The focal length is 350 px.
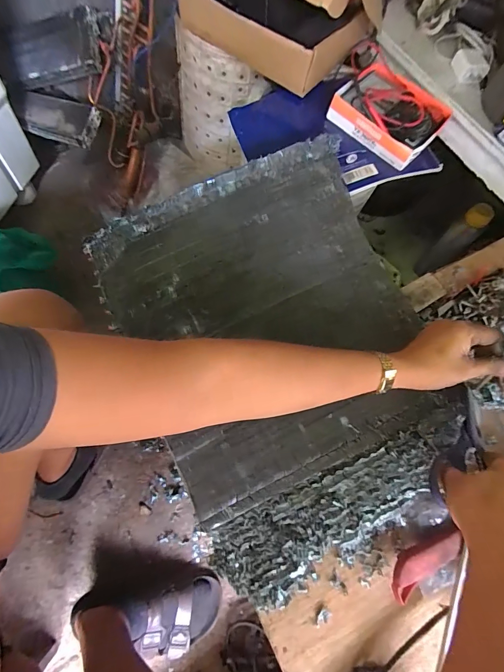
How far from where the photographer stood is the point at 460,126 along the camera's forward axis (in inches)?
23.02

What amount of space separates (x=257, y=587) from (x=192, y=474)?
0.13 meters

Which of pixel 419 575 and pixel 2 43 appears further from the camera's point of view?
pixel 2 43

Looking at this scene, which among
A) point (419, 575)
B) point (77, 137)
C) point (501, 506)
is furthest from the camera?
point (77, 137)

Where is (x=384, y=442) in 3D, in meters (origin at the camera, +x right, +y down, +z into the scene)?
(0.156, 0.126, 0.418)

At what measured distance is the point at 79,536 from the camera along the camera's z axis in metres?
0.64

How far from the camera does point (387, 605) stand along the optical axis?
0.39 metres

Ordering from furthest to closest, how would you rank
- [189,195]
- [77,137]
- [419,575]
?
[77,137] → [189,195] → [419,575]

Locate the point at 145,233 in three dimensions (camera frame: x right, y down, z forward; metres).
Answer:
(-0.140, -0.134, 0.445)

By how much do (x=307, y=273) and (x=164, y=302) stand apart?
0.20 meters

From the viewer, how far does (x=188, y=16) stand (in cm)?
58.6

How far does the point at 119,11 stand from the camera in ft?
2.14

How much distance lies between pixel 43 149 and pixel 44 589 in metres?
1.02

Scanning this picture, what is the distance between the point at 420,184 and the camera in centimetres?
91.6

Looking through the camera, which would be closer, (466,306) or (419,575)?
(419,575)

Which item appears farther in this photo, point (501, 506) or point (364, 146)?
point (364, 146)

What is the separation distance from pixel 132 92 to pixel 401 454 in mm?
881

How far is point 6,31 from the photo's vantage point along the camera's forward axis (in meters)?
0.70

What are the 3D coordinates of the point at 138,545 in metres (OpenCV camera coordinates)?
(-0.218, 0.401, 0.651)

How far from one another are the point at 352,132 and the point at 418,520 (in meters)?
0.57

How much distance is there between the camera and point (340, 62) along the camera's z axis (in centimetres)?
60.9

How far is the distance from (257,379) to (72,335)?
0.534 ft

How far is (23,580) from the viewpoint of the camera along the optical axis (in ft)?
1.99
